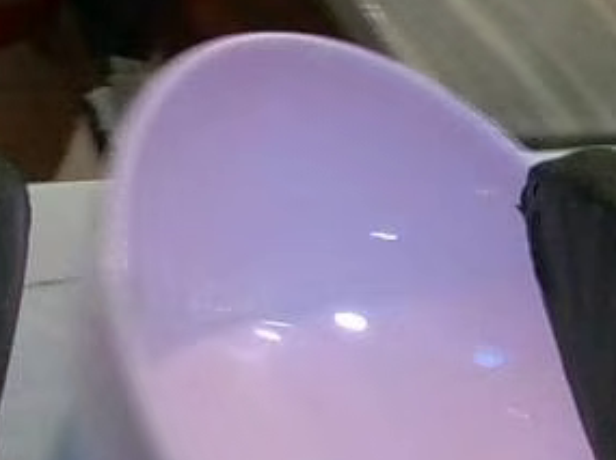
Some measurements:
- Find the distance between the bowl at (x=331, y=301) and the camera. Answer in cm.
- Somewhere near 20.9 cm.
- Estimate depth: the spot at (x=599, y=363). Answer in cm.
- I'd estimate 8.7 cm.
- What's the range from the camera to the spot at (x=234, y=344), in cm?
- Estimated at 19.6 cm.
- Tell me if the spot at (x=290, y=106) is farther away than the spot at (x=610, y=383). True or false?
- true
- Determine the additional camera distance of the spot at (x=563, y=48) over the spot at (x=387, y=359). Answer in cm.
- About 25.8 cm.
